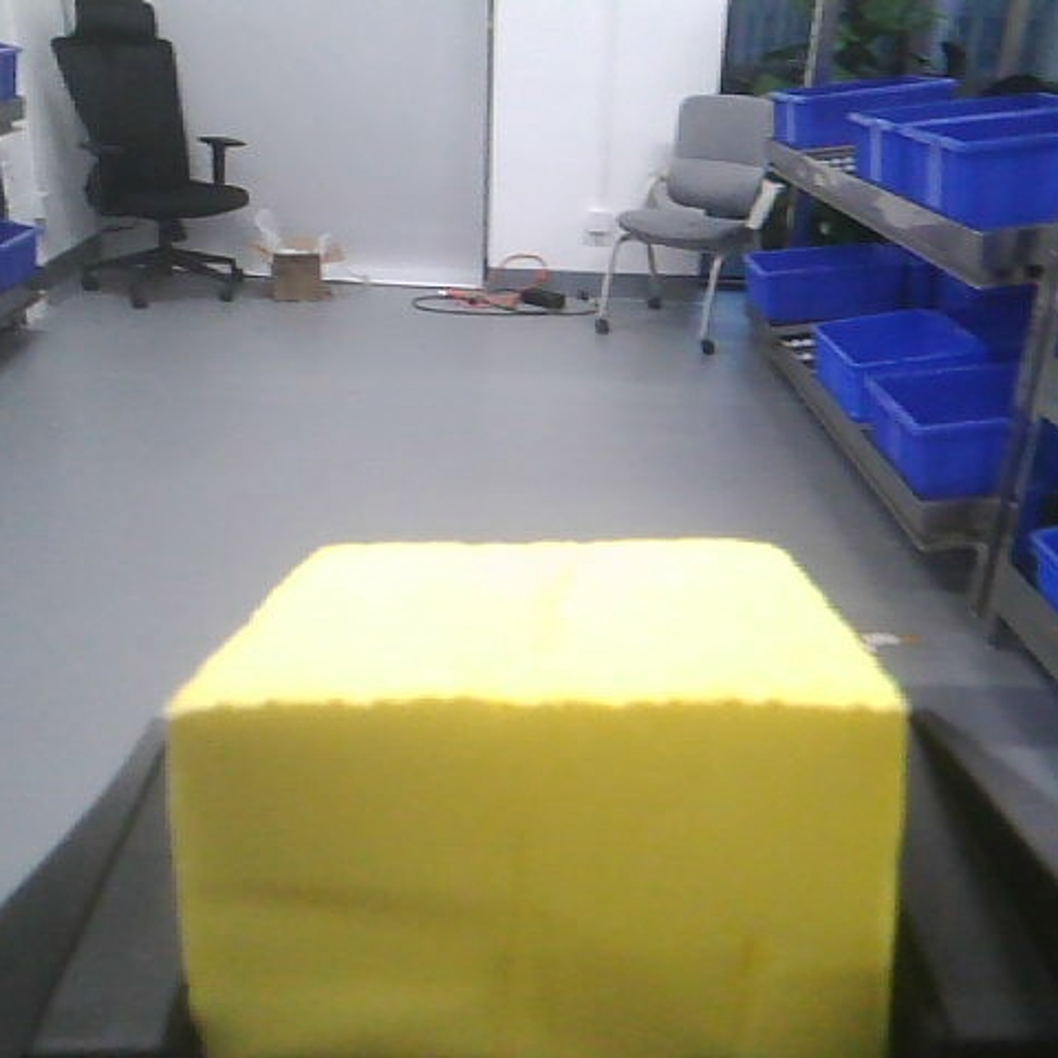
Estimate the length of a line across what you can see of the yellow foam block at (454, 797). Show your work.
Physical span ~ 5.1 cm
Edge pixels: (170, 797), (904, 797)
Apparent span = 904 - 170 = 734 px
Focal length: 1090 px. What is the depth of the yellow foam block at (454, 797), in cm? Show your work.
Distance from the camera = focal length * physical span / apparent span = 1090 * 5.1 / 734 = 7.6 cm
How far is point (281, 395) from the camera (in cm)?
329.2
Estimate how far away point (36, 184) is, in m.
4.074
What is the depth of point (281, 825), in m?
0.075
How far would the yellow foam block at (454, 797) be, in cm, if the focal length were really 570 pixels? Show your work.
Distance from the camera = focal length * physical span / apparent span = 570 * 5.1 / 734 = 4.0 cm
